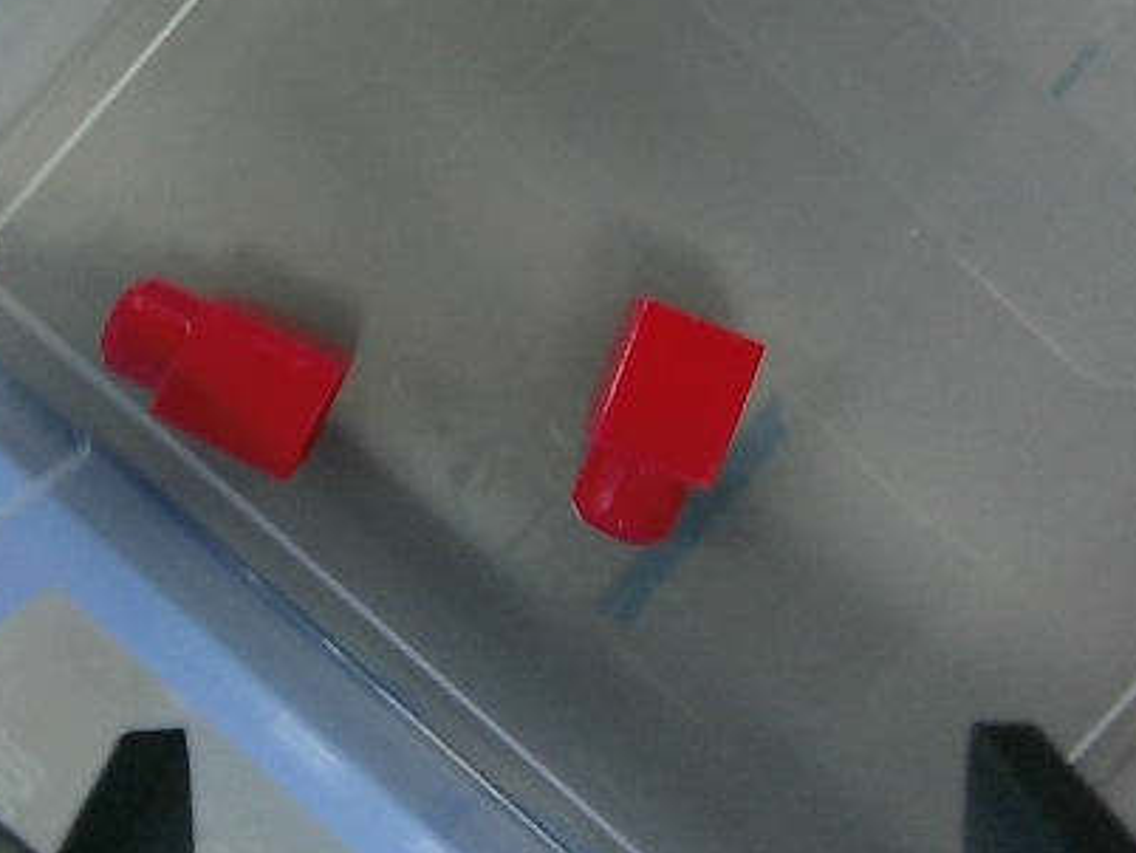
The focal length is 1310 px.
1. How long is the red block near (235, 377), as best you can tell? Tell me briefly.
6 cm or so.
2. Width of the red block near (235, 377) greater than 8 cm?
No
